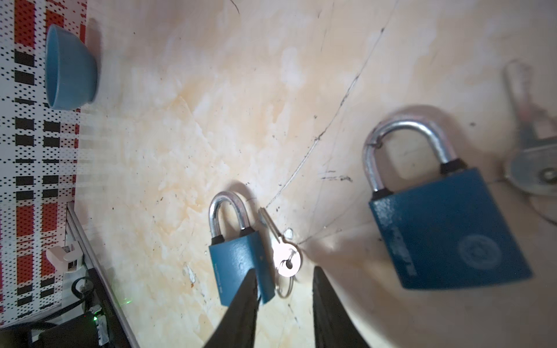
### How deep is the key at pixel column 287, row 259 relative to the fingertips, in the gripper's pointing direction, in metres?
0.022 m ahead.

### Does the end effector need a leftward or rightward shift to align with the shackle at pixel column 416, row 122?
Confirmed: right.

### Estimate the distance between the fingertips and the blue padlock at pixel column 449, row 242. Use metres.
Estimated at 0.070 m.

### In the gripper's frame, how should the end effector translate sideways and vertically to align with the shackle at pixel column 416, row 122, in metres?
Move 0.054 m to the right and 0.069 m up.

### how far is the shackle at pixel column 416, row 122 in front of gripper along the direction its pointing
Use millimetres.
Approximately 14 mm.

